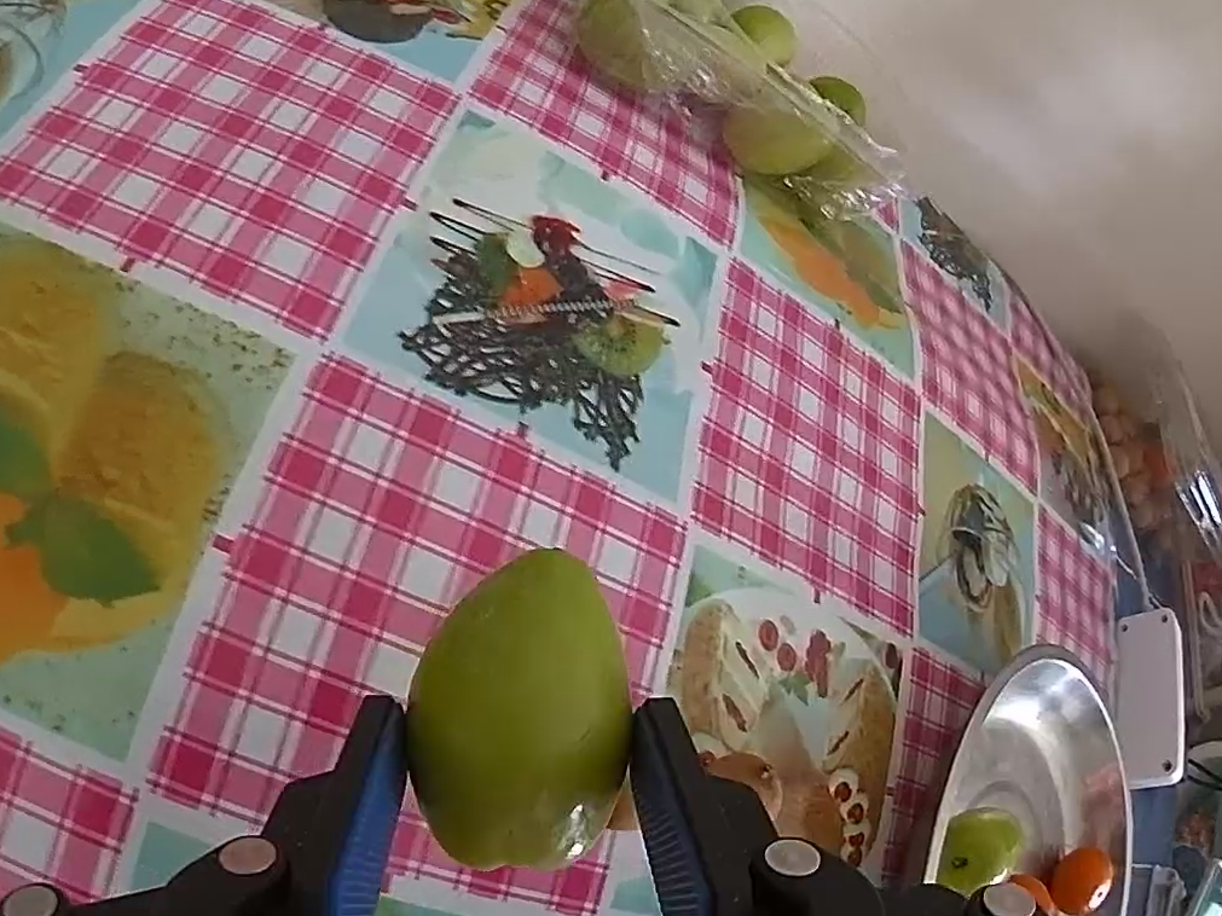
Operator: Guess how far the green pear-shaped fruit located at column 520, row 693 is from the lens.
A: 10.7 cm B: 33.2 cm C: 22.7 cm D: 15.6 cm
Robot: A
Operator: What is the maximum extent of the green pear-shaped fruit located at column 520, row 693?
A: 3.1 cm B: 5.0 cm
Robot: B
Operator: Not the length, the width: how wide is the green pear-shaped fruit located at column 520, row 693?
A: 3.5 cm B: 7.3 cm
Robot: A
